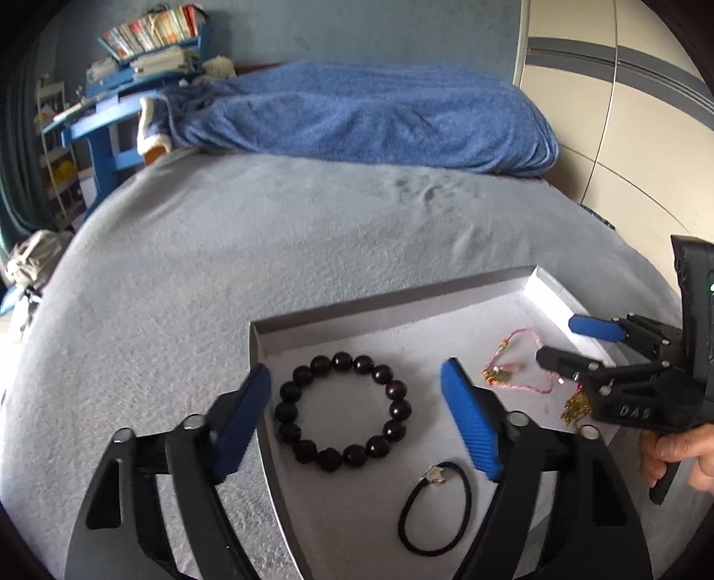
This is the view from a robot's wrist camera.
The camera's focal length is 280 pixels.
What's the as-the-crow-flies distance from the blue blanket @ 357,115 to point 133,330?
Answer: 74.5 centimetres
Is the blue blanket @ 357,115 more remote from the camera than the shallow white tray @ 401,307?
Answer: yes
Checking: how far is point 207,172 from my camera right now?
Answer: 52.1 centimetres
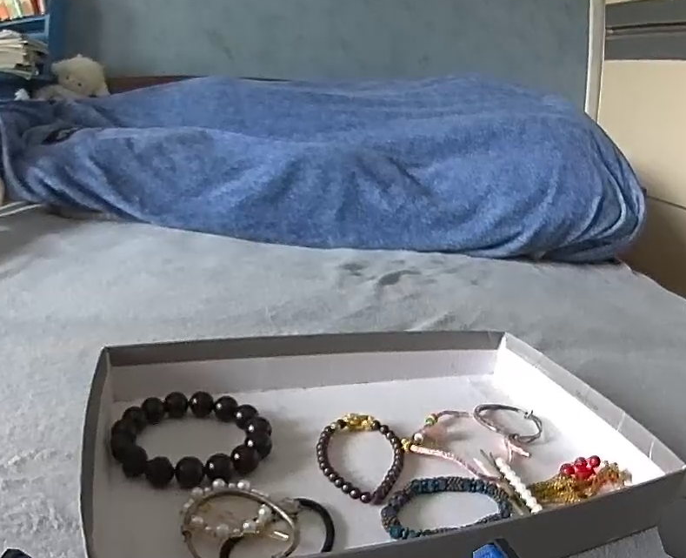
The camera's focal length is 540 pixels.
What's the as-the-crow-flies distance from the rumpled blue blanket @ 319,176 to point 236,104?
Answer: 33.9 centimetres
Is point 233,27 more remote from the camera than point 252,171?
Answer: yes
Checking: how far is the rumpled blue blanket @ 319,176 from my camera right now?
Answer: 97.6 centimetres
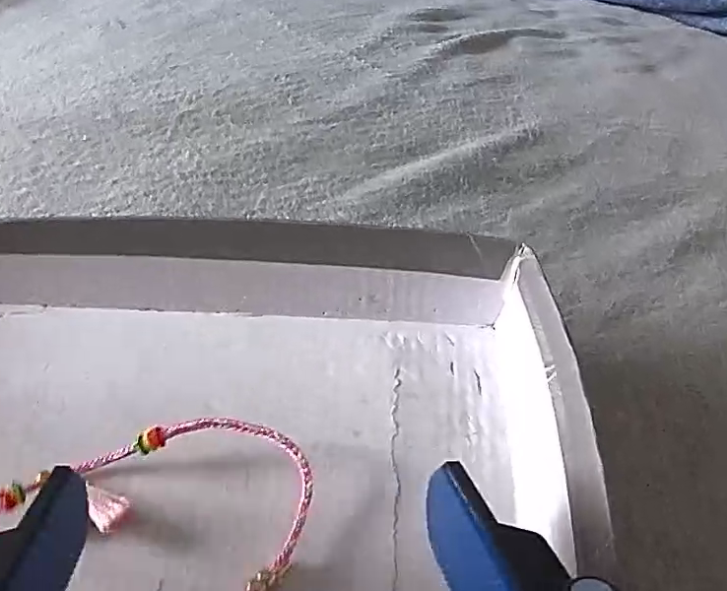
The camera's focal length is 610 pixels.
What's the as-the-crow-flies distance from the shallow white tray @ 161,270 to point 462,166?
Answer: 15.8 centimetres
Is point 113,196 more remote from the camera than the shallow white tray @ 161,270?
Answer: yes
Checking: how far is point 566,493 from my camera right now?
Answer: 12.9 centimetres
